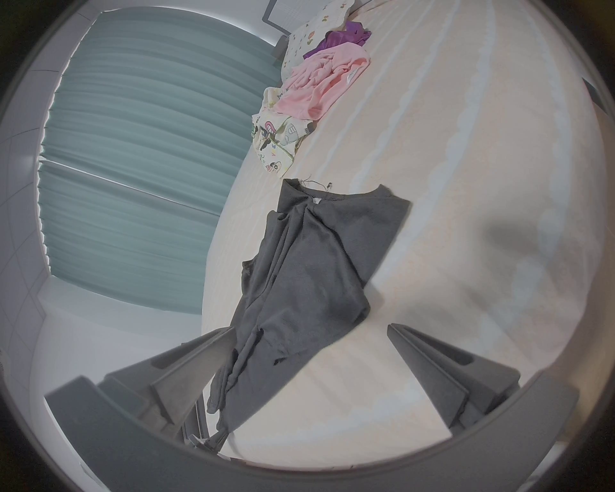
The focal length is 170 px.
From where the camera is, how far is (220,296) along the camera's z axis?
51.9 cm

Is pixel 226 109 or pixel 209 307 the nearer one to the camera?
pixel 209 307

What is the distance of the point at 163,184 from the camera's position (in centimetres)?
118.6

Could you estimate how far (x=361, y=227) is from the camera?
0.13 metres

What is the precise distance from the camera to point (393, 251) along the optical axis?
11.0 centimetres

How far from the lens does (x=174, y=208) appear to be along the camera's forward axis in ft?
4.47

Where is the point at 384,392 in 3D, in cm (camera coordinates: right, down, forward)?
(5.1, 9.7, 8.2)

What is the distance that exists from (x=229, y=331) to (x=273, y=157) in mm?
354

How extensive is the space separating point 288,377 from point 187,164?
1.74 m

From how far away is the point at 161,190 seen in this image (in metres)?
1.20

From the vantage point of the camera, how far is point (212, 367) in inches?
2.48

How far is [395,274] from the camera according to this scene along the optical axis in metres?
0.10

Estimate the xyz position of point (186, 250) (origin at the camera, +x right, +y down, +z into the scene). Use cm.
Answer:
(-138.8, 5.1, 164.7)

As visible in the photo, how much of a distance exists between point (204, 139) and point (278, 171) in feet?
4.61

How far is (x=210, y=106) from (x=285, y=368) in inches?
69.88

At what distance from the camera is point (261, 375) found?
0.19 m

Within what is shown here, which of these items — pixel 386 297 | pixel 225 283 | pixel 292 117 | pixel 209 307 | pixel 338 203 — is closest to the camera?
pixel 386 297

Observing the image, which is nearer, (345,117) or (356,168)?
(356,168)

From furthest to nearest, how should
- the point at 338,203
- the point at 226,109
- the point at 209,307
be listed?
the point at 226,109, the point at 209,307, the point at 338,203

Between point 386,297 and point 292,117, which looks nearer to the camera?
point 386,297

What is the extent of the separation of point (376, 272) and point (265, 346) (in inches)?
6.73

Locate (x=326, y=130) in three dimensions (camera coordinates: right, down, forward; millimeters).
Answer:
(31, -189, 237)

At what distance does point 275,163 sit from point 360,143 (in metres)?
0.23
